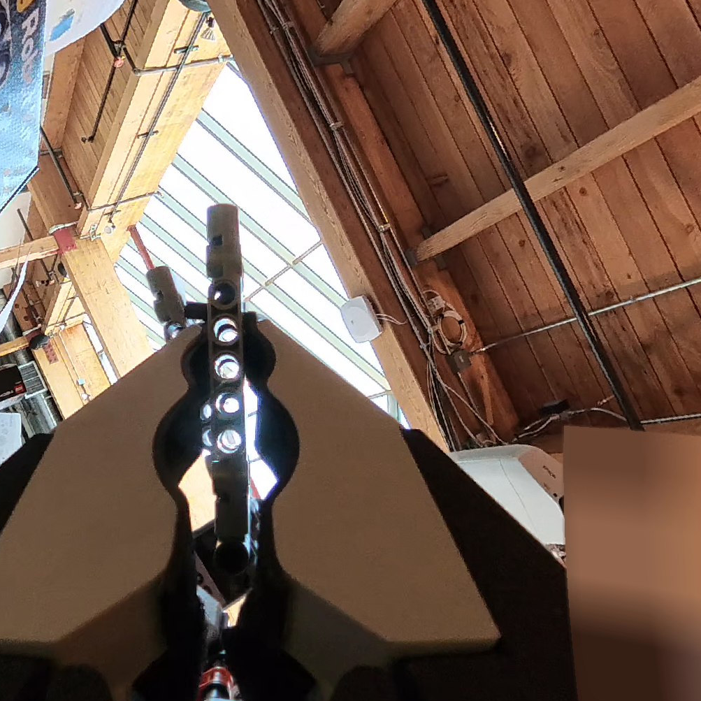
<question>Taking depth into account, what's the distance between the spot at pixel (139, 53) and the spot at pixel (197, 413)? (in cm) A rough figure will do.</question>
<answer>523 centimeters</answer>
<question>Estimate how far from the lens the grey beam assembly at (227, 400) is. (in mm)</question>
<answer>118 millimeters</answer>
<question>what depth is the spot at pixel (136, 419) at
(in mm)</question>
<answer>92 millimeters</answer>
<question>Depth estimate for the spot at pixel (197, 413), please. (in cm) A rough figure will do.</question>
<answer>10 centimeters</answer>
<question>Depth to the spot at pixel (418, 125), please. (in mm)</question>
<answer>3262 millimeters</answer>
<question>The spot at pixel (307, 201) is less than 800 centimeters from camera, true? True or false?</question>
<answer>true</answer>
